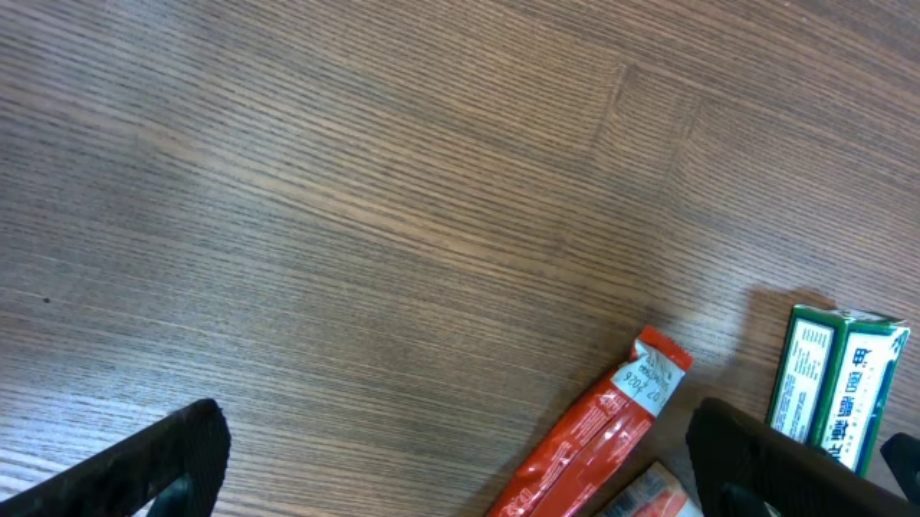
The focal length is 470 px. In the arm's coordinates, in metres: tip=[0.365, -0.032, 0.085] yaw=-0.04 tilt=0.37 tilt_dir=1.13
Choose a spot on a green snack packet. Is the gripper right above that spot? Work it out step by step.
Green snack packet: pixel (844, 343)
Going straight down, the gripper lands at: (424, 312)
Gap right in the picture ≈ 0.174 m
Gap up in the picture ≈ -0.012 m
Picture right, in the arm's axes = (cos(yaw), sin(yaw)) = (cos(-0.04), sin(-0.04)) = (0.999, -0.040)
Picture up, in the arm's axes = (-sin(yaw), cos(yaw)) = (0.040, 0.999)
Move = gap right · picture right + gap up · picture up = 0.174 · (0.999, -0.040) + (-0.012) · (0.040, 0.999) = (0.173, -0.019) m
Target = tip + move = (0.365, -0.032) + (0.173, -0.019) = (0.538, -0.051) m
Distance to move = √(0.173² + (-0.019)²) = 0.174 m
Lined up (within 0.02 m)? 0.174 ≥ 0.02, so no
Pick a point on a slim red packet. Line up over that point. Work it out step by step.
Slim red packet: pixel (577, 458)
Going straight down, the gripper lands at: (424, 312)
Gap right in the picture ≈ 0.065 m
Gap up in the picture ≈ -0.062 m
Picture right, in the arm's axes = (cos(yaw), sin(yaw)) = (cos(-0.04), sin(-0.04)) = (0.999, -0.040)
Picture up, in the arm's axes = (-sin(yaw), cos(yaw)) = (0.040, 0.999)
Move = gap right · picture right + gap up · picture up = 0.065 · (0.999, -0.040) + (-0.062) · (0.040, 0.999) = (0.062, -0.065) m
Target = tip + move = (0.365, -0.032) + (0.062, -0.065) = (0.427, -0.097) m
Distance to move = √(0.062² + (-0.065)²) = 0.090 m
Lined up already (within 0.02 m)? 0.090 ≥ 0.02, so no
